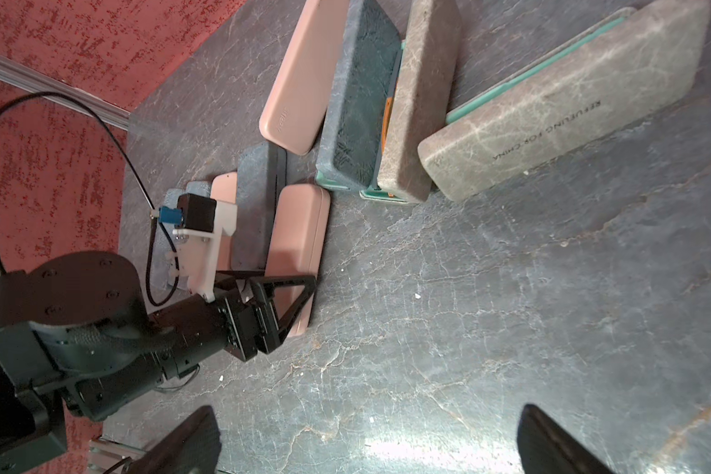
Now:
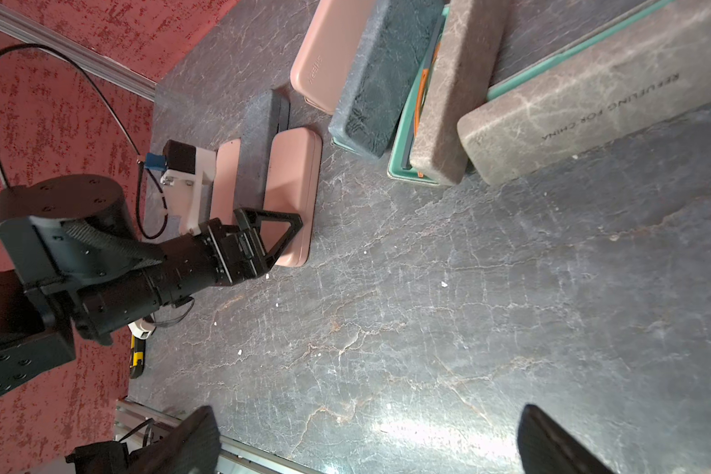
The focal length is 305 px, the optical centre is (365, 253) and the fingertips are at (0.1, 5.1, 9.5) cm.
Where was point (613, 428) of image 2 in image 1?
[576, 419]
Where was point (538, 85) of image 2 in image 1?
[484, 113]
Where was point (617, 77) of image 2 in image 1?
[549, 104]
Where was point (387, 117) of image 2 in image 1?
[369, 147]
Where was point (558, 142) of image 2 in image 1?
[507, 161]
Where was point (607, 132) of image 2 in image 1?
[549, 151]
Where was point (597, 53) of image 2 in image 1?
[530, 85]
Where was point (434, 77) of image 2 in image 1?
[395, 106]
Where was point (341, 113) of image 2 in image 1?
[326, 148]
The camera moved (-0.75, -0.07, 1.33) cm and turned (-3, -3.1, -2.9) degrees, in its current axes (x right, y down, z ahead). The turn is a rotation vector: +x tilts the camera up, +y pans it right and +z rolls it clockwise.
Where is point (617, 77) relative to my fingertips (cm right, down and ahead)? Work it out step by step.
Same point in image 1: (549, 104)
Lens distortion: small
Corrected for the turn = (549, 104) rotated by (3, 3.1, 2.9) degrees = (586, 88)
Disparity in x = 586 - 617 = -31 px
Pixels from centre = 586 - 365 = 221 px
Depth = (focal length * move right - pixels from centre * move ahead) / disparity = (305 * (-0.75) - 221 * 1.33) / (-31) = (-228.75 - 293.93) / (-31) = -522.68 / (-31) = 16.9 cm
Right of the camera: about 14.0 cm
Down from the camera: about -9.1 cm
From the fingertips = (right, down, depth) - fingertips = (14.0, -9.1, 16.9) - (0.1, 5.1, 9.5) = (13.9, -14.2, 7.4) cm
Would the fingertips close on that exact spot? no
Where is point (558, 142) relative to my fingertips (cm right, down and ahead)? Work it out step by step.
Same point in image 1: (507, 161)
Lens distortion: small
Corrected for the turn = (507, 161) rotated by (3, 3.1, 2.9) degrees = (535, 149)
Disparity in x = 535 - 558 = -23 px
Pixels from centre = 535 - 365 = 170 px
Depth = (focal length * move right - pixels from centre * move ahead) / disparity = (305 * (-0.75) - 170 * 1.33) / (-23) = (-228.75 - 226.1) / (-23) = -454.85 / (-23) = 19.8 cm
Right of the camera: about 12.5 cm
Down from the camera: about -6.7 cm
From the fingertips = (right, down, depth) - fingertips = (12.5, -6.7, 19.8) - (0.1, 5.1, 9.5) = (12.4, -11.8, 10.3) cm
Would the fingertips close on that exact spot? no
